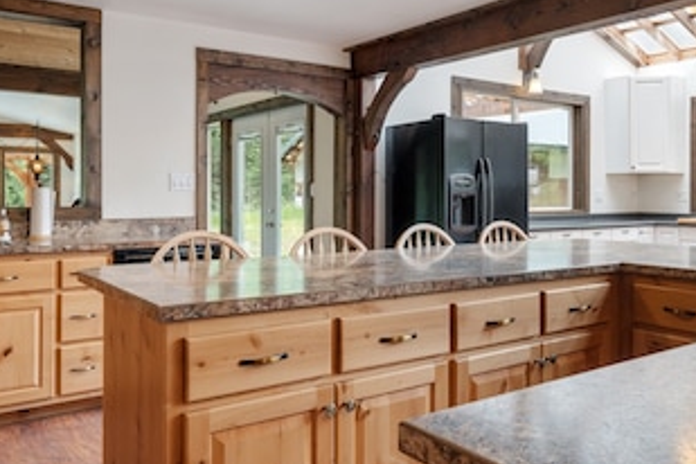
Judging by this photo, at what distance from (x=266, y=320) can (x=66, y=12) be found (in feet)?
10.3

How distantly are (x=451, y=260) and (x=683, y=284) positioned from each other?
0.87 meters

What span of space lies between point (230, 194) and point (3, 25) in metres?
3.50

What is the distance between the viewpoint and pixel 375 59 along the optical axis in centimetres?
483

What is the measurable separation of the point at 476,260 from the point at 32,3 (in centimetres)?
308

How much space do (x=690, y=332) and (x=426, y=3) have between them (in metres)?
2.46

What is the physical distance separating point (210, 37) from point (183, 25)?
19cm

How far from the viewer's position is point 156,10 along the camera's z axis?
13.7ft

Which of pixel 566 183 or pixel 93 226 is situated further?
pixel 566 183

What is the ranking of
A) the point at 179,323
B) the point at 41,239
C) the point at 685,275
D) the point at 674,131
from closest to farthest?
1. the point at 179,323
2. the point at 685,275
3. the point at 41,239
4. the point at 674,131

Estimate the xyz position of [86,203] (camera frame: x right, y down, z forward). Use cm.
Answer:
(-157, -19, 426)

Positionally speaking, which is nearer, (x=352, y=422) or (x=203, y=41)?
(x=352, y=422)

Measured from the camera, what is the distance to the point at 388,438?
6.44ft

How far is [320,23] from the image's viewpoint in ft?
14.4

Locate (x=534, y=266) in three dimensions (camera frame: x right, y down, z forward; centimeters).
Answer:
(68, 12, 231)

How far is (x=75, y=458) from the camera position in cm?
316

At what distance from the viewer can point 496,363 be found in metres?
2.16

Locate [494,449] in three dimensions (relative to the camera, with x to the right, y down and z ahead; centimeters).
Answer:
(17, 24, 74)

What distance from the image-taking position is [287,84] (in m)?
4.90

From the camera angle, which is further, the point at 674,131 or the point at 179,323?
the point at 674,131

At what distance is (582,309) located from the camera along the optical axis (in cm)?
237

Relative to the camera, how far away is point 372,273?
2.16m

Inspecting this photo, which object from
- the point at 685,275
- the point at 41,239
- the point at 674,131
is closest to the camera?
the point at 685,275
